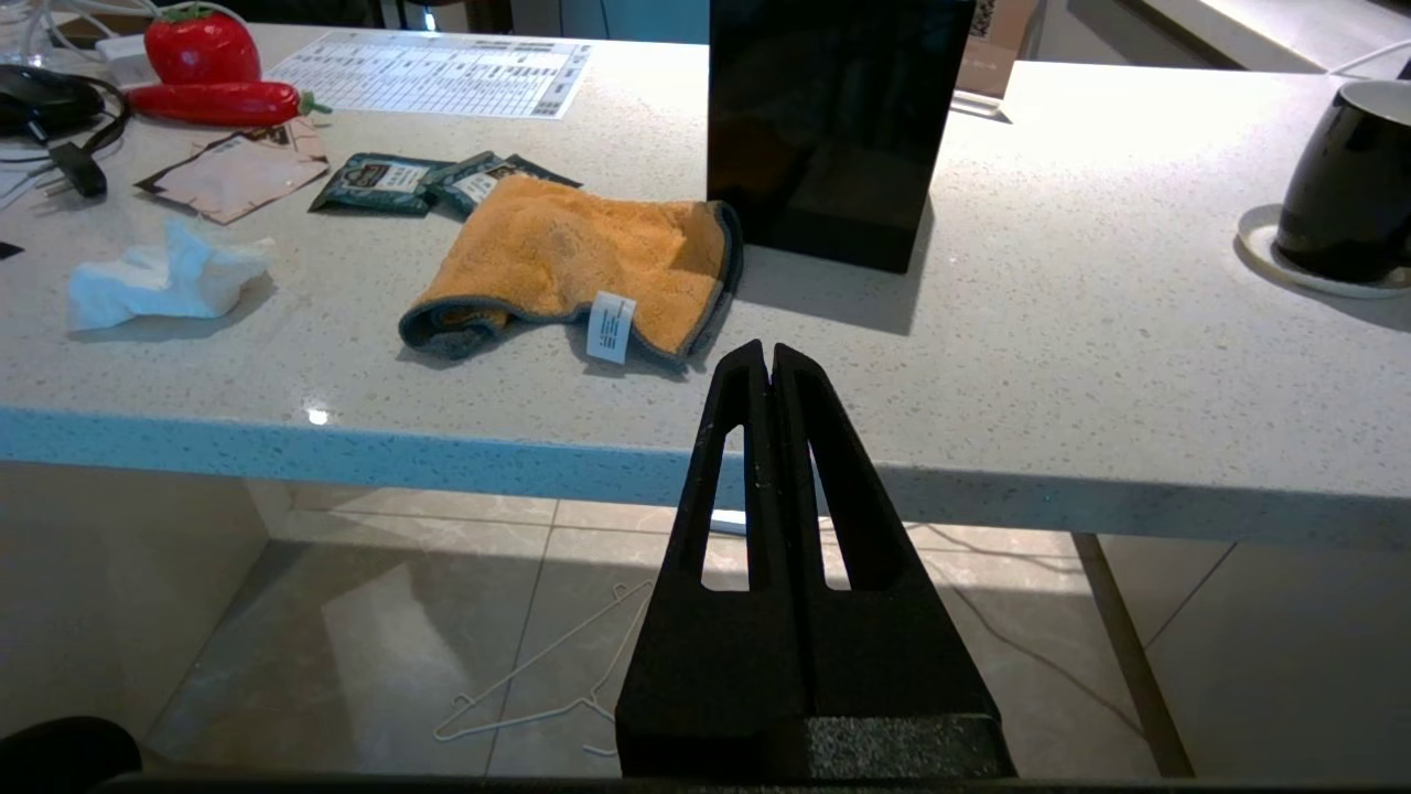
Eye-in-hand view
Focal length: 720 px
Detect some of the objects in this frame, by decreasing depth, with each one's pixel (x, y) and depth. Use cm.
1. white printed paper: [346, 70]; 69.8 cm
2. red chili pepper: [193, 43]; 57.8 cm
3. red chili pepper: [256, 103]; 57.4 cm
4. black computer mouse: [40, 104]; 54.8 cm
5. white printed paper: [15, 179]; 50.9 cm
6. green snack packet: [383, 182]; 50.5 cm
7. white saucer: [1258, 226]; 50.3 cm
8. green snack packet: [462, 186]; 49.5 cm
9. black mug: [1346, 211]; 42.8 cm
10. orange cleaning cloth: [534, 249]; 40.8 cm
11. black rectangular panel: [827, 118]; 40.6 cm
12. crumpled white tissue: [193, 275]; 37.7 cm
13. white printed paper: [611, 315]; 36.1 cm

